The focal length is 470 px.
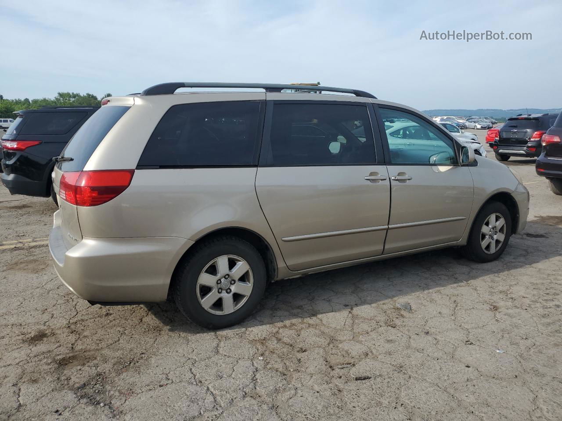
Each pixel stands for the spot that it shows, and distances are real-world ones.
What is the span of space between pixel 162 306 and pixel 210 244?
94 cm

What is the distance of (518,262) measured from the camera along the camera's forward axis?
495 centimetres

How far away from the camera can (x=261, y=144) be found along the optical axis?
11.6 ft

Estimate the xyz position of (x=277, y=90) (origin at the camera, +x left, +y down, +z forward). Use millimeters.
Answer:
(27, -985, 3805)

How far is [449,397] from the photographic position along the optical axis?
261 cm

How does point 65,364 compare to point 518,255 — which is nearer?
point 65,364

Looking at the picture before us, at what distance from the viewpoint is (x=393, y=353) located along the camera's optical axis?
3096 mm

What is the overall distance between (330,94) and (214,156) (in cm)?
129

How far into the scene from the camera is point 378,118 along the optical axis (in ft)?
13.7

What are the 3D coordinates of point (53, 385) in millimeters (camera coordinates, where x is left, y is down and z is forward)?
(1337, 1032, 2740)

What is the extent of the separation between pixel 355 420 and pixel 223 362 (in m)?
0.96

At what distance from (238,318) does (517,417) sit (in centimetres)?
190

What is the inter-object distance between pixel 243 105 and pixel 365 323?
1.92 metres

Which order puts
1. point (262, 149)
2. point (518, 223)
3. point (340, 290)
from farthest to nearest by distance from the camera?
1. point (518, 223)
2. point (340, 290)
3. point (262, 149)

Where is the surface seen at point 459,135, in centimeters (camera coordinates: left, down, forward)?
(-572, -240, 1493)

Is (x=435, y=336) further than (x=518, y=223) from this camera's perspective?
No

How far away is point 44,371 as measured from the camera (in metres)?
2.89

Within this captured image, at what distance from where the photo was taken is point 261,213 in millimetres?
3445

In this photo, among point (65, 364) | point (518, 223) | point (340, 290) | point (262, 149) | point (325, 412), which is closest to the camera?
point (325, 412)

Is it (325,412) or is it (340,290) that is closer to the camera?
(325,412)

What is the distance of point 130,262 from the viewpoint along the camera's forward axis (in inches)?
122

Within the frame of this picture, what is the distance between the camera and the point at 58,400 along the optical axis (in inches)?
102

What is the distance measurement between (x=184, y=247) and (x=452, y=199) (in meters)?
2.66
